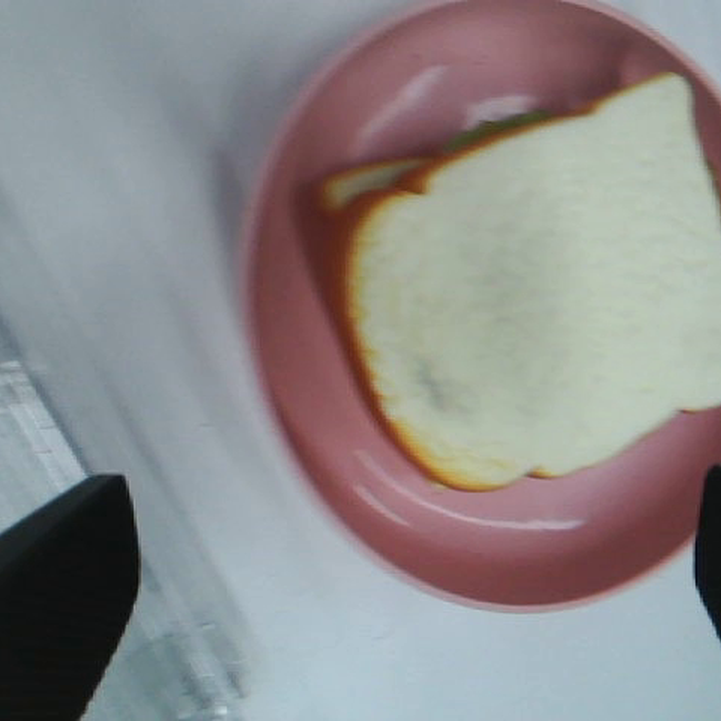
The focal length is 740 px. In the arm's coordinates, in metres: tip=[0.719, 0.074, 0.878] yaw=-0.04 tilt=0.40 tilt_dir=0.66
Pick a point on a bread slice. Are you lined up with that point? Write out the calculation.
Bread slice: pixel (544, 299)
Where the gripper would land: (289, 383)
Gap right in the image ≈ 0.070 m
Gap up in the image ≈ 0.029 m
Image right, in the arm's axes = (cos(yaw), sin(yaw)) = (cos(-0.04), sin(-0.04)) = (0.999, -0.040)
Image up, in the arm's axes = (-sin(yaw), cos(yaw)) = (0.040, 0.999)
Move = gap right * image right + gap up * image up = 0.070 * (0.999, -0.040) + 0.029 * (0.040, 0.999) = (0.071, 0.026) m
Goal = tip + move = (0.719, 0.074) + (0.071, 0.026) = (0.790, 0.100) m
Distance to move = sqrt(0.071^2 + 0.026^2) = 0.076 m
Lined up (within 0.02 m)? 0.076 >= 0.02, so no
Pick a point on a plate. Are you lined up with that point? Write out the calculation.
Plate: pixel (555, 541)
Where the gripper would land: (289, 383)
Gap right in the image ≈ 0.104 m
Gap up in the image ≈ -0.068 m
Image right, in the arm's axes = (cos(yaw), sin(yaw)) = (cos(-0.04), sin(-0.04)) = (0.999, -0.040)
Image up, in the arm's axes = (-sin(yaw), cos(yaw)) = (0.040, 0.999)
Move = gap right * image right + gap up * image up = 0.104 * (0.999, -0.040) + (-0.068) * (0.040, 0.999) = (0.101, -0.072) m
Goal = tip + move = (0.719, 0.074) + (0.101, -0.072) = (0.820, 0.002) m
Distance to move = sqrt(0.101^2 + (-0.072)^2) = 0.124 m
Lined up (within 0.02 m)? 0.124 >= 0.02, so no
